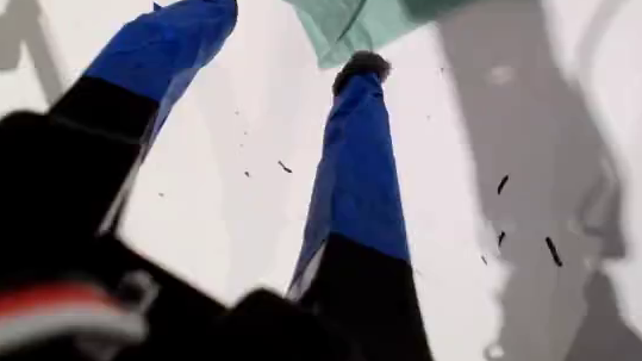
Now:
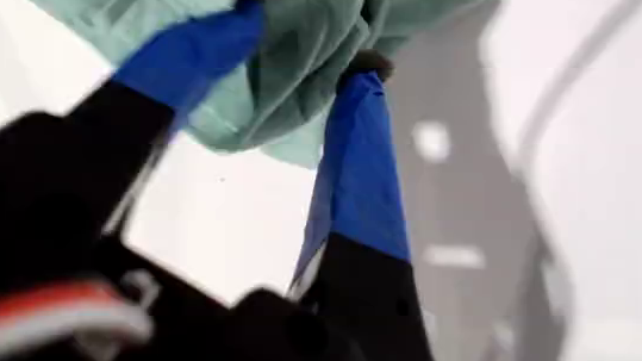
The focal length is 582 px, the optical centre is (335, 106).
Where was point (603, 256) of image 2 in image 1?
out of view
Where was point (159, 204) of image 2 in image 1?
[308, 60]
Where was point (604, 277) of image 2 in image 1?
out of view
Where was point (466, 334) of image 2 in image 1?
[622, 209]
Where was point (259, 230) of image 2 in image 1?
[412, 92]
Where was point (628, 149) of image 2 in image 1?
out of view
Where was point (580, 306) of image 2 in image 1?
out of view
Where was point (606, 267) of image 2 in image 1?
out of view
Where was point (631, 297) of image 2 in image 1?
out of view
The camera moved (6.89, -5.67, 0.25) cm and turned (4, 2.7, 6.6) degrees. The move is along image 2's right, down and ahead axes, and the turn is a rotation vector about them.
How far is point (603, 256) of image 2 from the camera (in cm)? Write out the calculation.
Same point in image 1: out of view, so can't triangulate
Depth: about 25.2 cm
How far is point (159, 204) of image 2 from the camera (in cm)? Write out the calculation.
Same point in image 1: (308, 60)
Lens distortion: small
With the camera's turn undone = (308, 60) rotated by (-4, -2.7, -6.6) degrees = (278, 106)
Shift in x = 278 - 159 = 119 px
Pixels from centre = 278 - 335 = -57 px
Depth = (focal length * move right - pixels from centre * move ahead) / shift = (582 * 6.89 - (-57) * 0.25) / 119 = (4009.98 - (-14.25)) / 119 = 4024.23 / 119 = 33.8 cm
